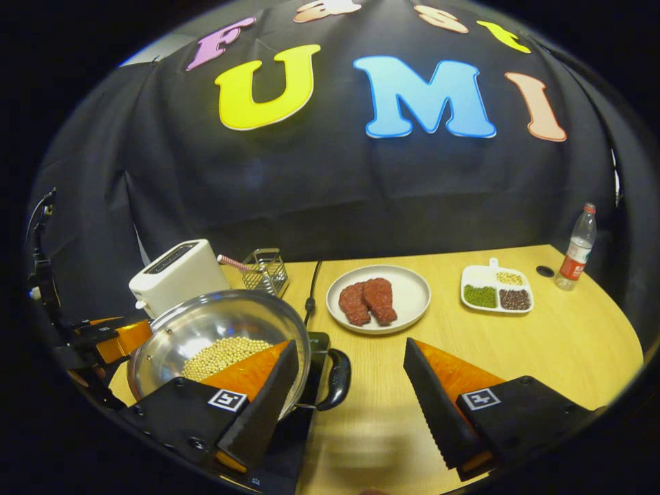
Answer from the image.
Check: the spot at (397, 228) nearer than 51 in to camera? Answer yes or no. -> Yes.
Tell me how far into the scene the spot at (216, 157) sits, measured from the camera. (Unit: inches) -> 22.0 in.
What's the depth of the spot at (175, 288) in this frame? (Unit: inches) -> 14.2 in.
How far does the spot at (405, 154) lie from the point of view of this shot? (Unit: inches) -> 19.1 in.
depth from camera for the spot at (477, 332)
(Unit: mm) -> 293 mm.
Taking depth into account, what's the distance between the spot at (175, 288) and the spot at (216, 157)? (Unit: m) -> 0.446 m.
